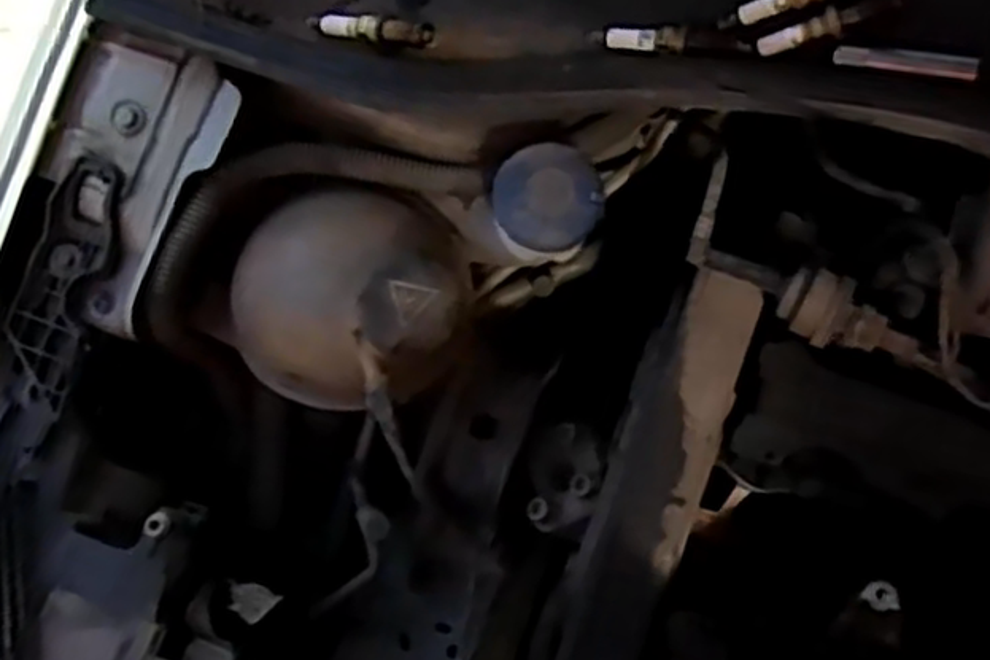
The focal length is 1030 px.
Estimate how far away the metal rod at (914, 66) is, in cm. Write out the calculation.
Endpoints: (832, 53), (978, 69)
Actual span ~ 6.7 cm
Span in the image = sqrt((978 - 832)**2 + (69 - 53)**2) = 147 px
Distance = focal length * actual span / span in the image = 1030 * 6.7 / 147 = 46.9 cm
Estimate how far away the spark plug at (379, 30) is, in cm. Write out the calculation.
Endpoints: (308, 20), (434, 38)
Actual span ~ 6.6 cm
Span in the image = sqrt((434 - 308)**2 + (38 - 20)**2) = 127 px
Distance = focal length * actual span / span in the image = 1030 * 6.6 / 127 = 53.5 cm
